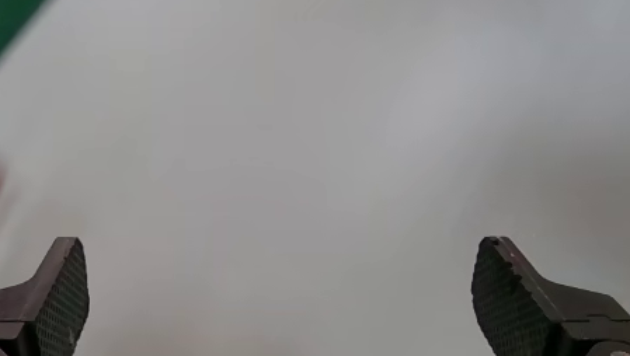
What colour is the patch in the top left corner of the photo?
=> The patch in the top left corner is green.
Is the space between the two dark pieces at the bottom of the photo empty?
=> Yes, there is only a plain pale surface between them.
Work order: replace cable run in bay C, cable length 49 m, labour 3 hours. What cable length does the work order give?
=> 49 m
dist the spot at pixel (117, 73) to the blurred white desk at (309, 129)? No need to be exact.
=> ~15 cm
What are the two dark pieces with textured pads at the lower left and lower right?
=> The gripper's fingers
